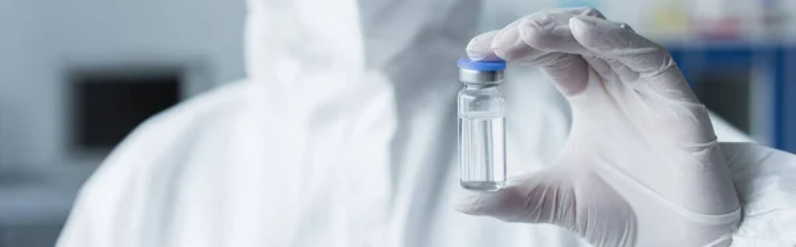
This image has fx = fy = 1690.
From where this photo was taken, how far away is the blue vial cap at (482, 65)? Measure in m. Just the number.
0.709
For the point at (544, 136) and the point at (669, 110), which is farther from the camera?
point at (544, 136)
Give me the depth of the glass vial at (482, 125). Measure in m. Just the number.
0.780
Tell me if the point at (561, 193) is beyond 0.35 m from the camera.
Yes
what is distance of the point at (368, 13) to the camera
Measure in m. Just the number.
0.869
Between the blue vial cap at (482, 65) and the glass vial at (482, 125), what's the distance? Measure in m. Just the number.
0.076
